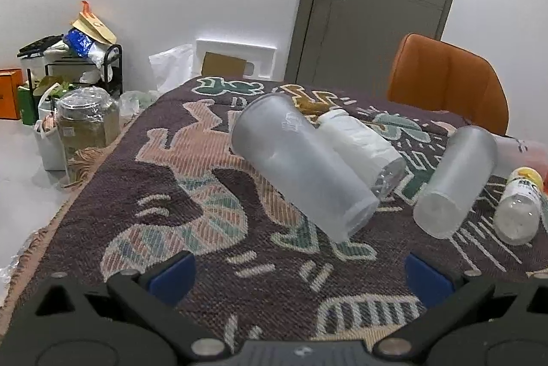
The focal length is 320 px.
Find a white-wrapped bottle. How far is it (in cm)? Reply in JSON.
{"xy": [360, 147], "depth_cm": 32.0}
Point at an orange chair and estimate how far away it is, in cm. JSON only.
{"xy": [447, 83], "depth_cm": 89.8}
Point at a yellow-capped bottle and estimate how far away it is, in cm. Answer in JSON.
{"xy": [519, 208], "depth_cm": 30.7}
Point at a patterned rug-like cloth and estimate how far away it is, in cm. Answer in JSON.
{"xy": [203, 216], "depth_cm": 27.4}
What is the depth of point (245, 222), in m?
0.281
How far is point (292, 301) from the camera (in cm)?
22.3
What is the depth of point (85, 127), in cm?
102.7
